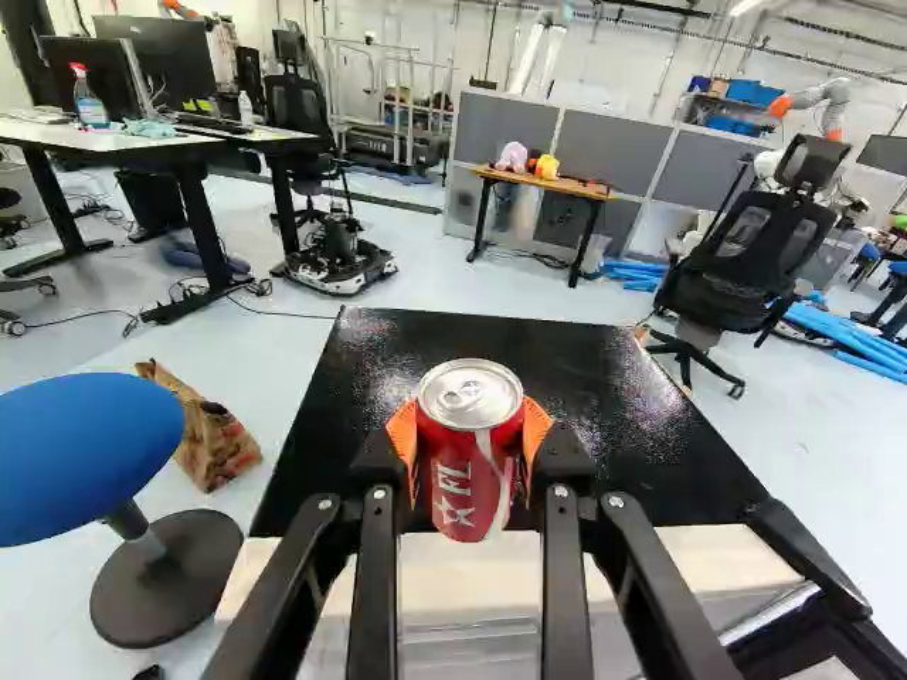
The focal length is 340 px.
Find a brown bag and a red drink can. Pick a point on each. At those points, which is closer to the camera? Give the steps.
Brown bag: pixel (207, 434), depth: about 91.9 cm
Red drink can: pixel (469, 489), depth: about 18.4 cm
Compare the depths: 18.4 < 91.9
Answer: red drink can
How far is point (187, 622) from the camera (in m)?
0.696
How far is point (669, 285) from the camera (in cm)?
178.2
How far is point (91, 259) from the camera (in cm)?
205.6
